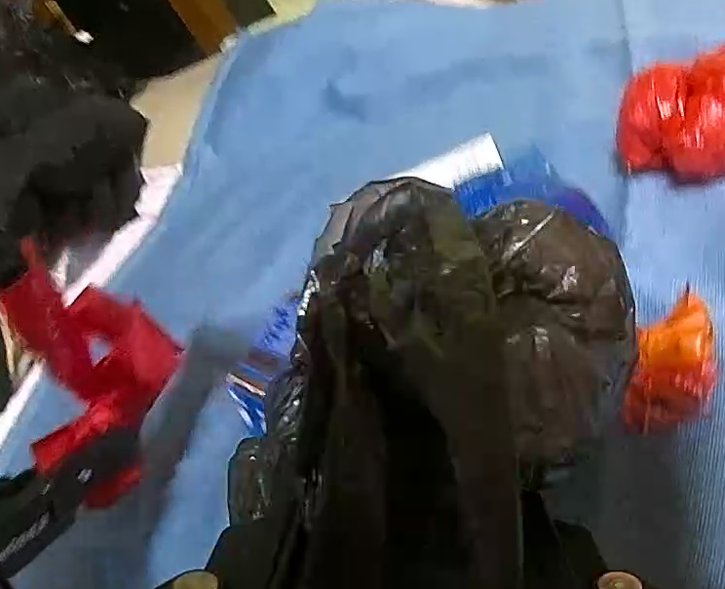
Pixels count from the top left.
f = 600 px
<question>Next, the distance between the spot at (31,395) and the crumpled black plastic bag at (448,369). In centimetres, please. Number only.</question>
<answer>54.9</answer>
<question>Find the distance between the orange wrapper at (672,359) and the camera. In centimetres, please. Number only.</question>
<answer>17.3</answer>
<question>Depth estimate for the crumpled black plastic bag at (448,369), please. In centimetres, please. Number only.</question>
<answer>8.8</answer>
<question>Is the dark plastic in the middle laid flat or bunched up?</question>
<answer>Bunched up</answer>
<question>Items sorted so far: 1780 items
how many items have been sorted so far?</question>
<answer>1780 items</answer>
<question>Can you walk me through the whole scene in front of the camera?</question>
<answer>Bunched-up dark plastic fills the middle of the view, over a light blue ribbed surface, with blue and white items partly hidden behind it. Shiny red and orange bundles sit on the right, and there's a red strap-like item on the left. More dark material is at the upper left.</answer>
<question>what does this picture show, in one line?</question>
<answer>A close view of crumpled dark plastic over a light blue surface, with red, orange and blue items around it.</answer>
